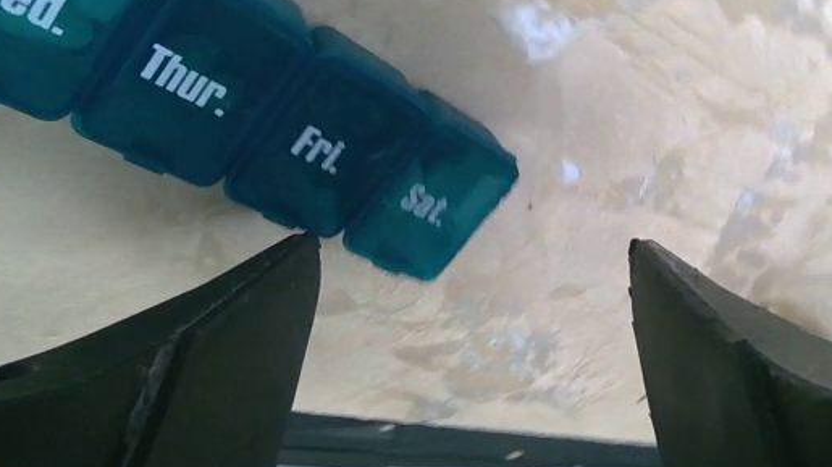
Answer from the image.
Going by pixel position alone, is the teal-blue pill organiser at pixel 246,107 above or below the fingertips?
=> Above.
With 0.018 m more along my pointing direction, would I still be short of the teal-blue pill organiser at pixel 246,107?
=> No.
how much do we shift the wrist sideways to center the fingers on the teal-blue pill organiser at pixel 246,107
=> Left: 4.3 cm.
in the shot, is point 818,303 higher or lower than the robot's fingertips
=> Lower.
